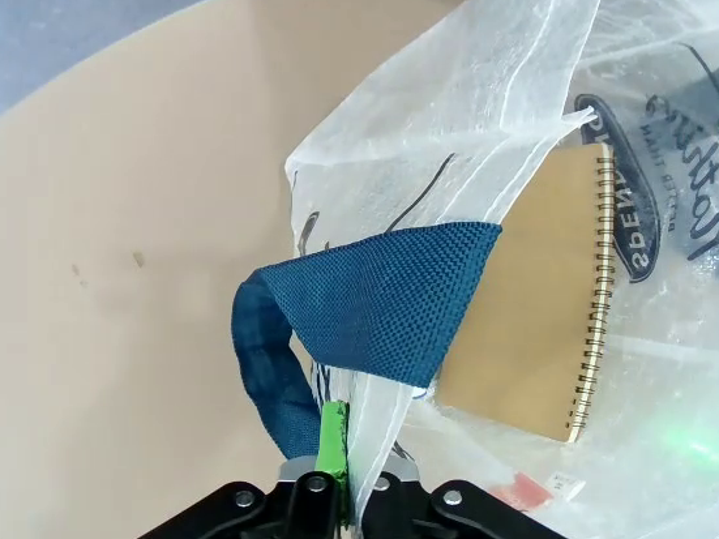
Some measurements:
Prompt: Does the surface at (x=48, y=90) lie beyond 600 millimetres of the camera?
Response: no

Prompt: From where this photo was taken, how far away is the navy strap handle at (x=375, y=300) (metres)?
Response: The camera is 0.116 metres from the navy strap handle at (x=375, y=300).

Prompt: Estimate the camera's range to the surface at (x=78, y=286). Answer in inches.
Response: 13.8 inches or so.

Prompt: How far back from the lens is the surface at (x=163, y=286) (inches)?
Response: It's 14.5 inches away.

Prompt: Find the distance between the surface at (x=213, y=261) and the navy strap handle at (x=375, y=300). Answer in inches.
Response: Around 11.4 inches, point to point.

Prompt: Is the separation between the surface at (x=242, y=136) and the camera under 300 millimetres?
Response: no

